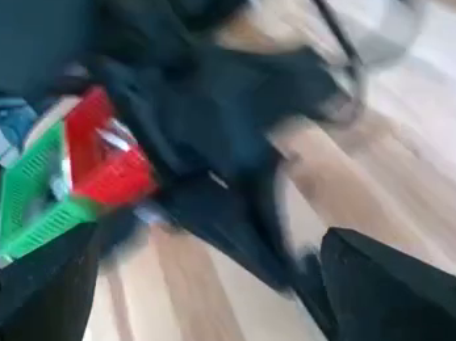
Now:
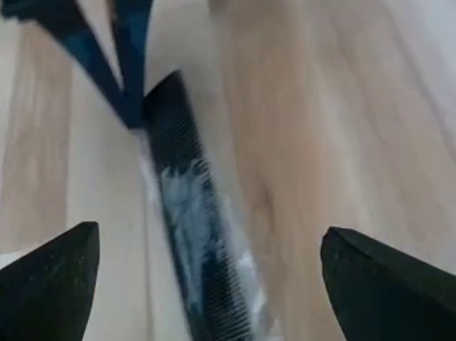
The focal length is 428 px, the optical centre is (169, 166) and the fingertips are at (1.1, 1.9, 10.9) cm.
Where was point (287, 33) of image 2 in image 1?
[373, 203]
